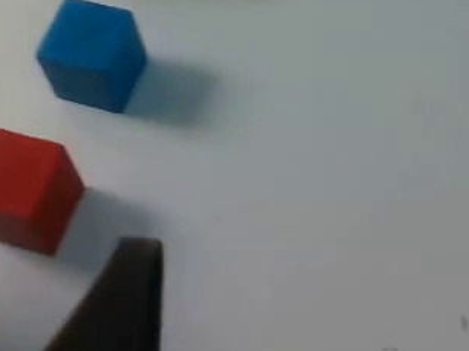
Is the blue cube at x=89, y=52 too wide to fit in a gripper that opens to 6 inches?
No.

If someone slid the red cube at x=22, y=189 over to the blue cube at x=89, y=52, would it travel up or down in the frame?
Up.

